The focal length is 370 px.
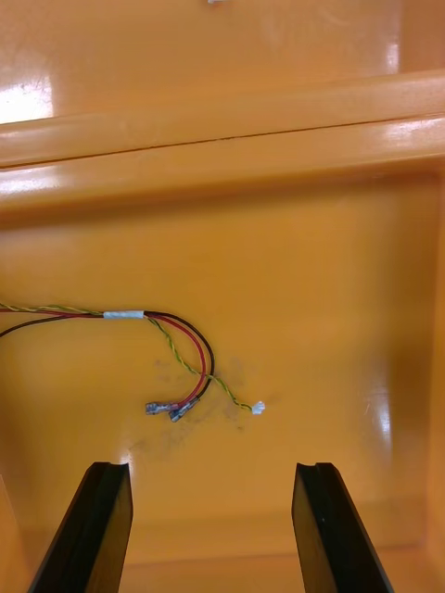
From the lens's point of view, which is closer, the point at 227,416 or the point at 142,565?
the point at 227,416

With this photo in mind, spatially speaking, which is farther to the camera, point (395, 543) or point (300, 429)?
point (395, 543)

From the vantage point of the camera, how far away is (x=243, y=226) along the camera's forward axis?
0.690ft

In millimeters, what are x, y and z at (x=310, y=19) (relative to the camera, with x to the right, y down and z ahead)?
(48, -139, 182)

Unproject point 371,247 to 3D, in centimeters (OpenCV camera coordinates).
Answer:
(9.2, -2.8, 21.3)

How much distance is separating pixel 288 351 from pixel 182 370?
0.068 meters

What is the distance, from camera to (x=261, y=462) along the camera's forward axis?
9.91 inches

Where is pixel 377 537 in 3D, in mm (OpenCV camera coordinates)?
(121, 180, 269)

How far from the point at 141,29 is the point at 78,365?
7.60 inches

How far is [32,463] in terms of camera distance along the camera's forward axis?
0.829 feet

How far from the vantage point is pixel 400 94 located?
133mm

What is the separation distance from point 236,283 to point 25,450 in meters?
0.186

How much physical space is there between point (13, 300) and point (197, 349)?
0.116m

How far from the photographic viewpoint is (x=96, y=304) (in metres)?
0.222

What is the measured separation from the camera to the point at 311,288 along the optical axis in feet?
0.720

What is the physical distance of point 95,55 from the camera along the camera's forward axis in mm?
187

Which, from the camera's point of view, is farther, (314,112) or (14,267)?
(14,267)

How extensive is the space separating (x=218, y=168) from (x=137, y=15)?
109 mm

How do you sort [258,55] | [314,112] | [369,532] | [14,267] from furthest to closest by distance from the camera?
[369,532]
[14,267]
[258,55]
[314,112]

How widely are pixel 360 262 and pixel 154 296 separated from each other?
0.124 meters

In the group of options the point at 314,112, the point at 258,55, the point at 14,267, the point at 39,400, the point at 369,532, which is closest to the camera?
the point at 314,112

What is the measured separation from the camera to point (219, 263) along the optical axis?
0.216m

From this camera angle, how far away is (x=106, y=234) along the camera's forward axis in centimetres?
21.1
